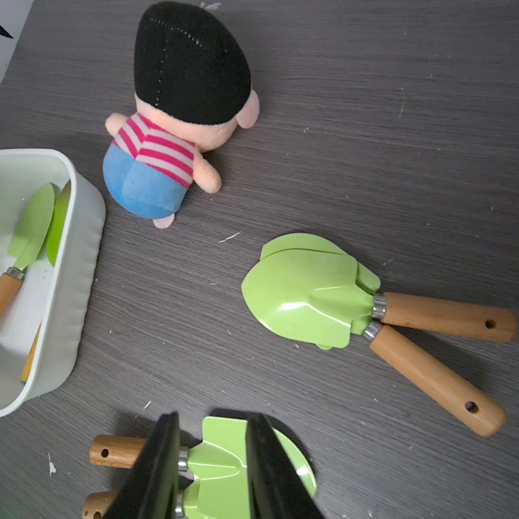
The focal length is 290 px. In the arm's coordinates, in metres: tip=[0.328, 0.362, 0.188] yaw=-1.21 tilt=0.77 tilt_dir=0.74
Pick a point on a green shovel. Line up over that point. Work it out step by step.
Green shovel: at (222, 472)
Where the gripper would land: (285, 371)
Error right in the image: about -0.055 m
Error up in the image: about -0.077 m
Image right, in the arm's axes = (cos(yaw), sin(yaw)) = (cos(-1.21), sin(-1.21)) = (0.353, -0.936)
Image up, in the arm's axes = (-sin(yaw), cos(yaw)) = (0.936, 0.353)
Move = error right * image right + error up * image up = -0.055 * (0.353, -0.936) + (-0.077) * (0.936, 0.353) = (-0.091, 0.024) m
New position = tip + move = (0.328, 0.362) + (-0.091, 0.024) = (0.237, 0.386) m
Length of the move = sqrt((-0.091)^2 + 0.024^2) = 0.094 m
Lined up before the move (within 0.02 m)? 0.094 >= 0.02, so no
